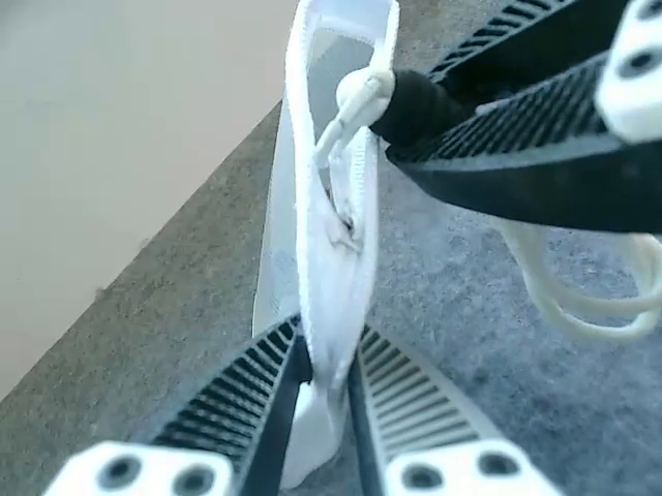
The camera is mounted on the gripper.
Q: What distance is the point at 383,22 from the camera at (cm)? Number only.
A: 16.6
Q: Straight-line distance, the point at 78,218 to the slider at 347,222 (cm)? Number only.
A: 38.6
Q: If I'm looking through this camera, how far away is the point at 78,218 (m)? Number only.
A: 0.429
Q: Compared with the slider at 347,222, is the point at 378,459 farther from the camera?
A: No
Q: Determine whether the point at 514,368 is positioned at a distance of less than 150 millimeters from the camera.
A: No
